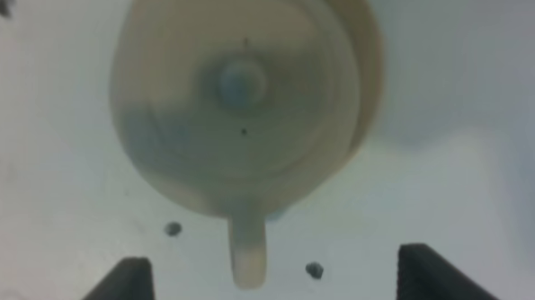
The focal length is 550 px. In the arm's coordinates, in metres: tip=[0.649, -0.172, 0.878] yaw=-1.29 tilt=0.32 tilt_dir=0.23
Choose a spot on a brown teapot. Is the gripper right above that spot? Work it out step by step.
Brown teapot: pixel (243, 93)
Where the gripper would land: (240, 186)
Offset right in the image: about 0.001 m
Offset up in the image: about 0.041 m
Image right, in the arm's axes = (cos(yaw), sin(yaw)) = (cos(-1.29), sin(-1.29)) = (0.277, -0.961)
Image up, in the arm's axes = (-sin(yaw), cos(yaw)) = (0.961, 0.277)
Move = offset right * image right + offset up * image up = 0.001 * (0.277, -0.961) + 0.041 * (0.961, 0.277) = (0.040, 0.010) m
Goal = tip + move = (0.649, -0.172) + (0.040, 0.010) = (0.689, -0.162) m
Length of the move = sqrt(0.040^2 + 0.010^2) = 0.041 m
Lined up (within 0.02 m)? 0.041 >= 0.02, so no
